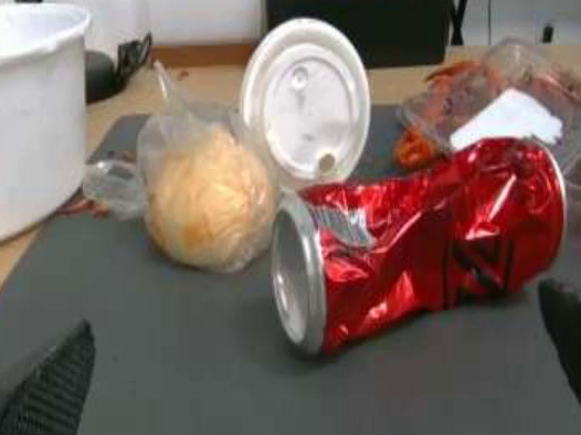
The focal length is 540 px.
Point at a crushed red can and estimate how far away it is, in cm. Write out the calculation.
Pixel: (451, 234)
Endpoints: (273, 282), (565, 202)
Size in the image = √((565 − 273)² + (282 − 202)²) = 303 px
Physical size ≈ 13.9 cm
Distance from the camera = focal length × physical size / size in the image = 540 × 13.9 / 303 = 24.8 cm
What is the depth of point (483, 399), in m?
0.22
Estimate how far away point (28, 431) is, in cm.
9.4
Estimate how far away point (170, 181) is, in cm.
30.8
